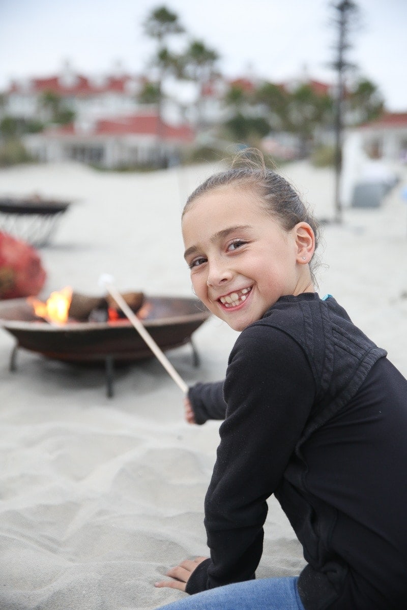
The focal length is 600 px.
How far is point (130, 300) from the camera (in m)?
3.646
